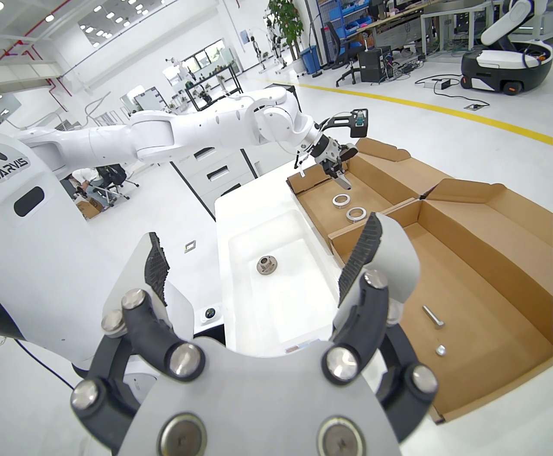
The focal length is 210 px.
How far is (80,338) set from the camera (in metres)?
0.366

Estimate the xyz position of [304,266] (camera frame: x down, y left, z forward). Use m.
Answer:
(0.112, -0.092, 0.505)

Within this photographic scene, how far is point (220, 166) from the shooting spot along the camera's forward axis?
1.141m

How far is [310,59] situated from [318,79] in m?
0.624

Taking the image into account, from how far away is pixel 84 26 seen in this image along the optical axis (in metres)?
4.462

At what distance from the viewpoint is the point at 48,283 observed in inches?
12.47

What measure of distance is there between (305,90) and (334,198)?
4.521 meters

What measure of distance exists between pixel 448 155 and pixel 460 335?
1.747 m

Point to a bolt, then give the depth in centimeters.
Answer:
(433, 318), 32.4 centimeters

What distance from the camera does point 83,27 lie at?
4.460m

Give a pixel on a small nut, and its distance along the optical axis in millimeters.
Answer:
(440, 349), 293 millimeters

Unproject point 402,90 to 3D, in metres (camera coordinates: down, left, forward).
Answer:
(-1.680, -1.763, 2.542)

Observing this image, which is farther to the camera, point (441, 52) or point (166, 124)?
point (441, 52)

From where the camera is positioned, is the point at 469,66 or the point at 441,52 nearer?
the point at 469,66

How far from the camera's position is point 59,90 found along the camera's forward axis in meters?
4.960

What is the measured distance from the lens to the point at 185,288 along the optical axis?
1.576m

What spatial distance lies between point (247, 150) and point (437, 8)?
3.718 meters

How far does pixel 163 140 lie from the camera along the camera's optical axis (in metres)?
0.456

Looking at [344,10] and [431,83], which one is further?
[344,10]
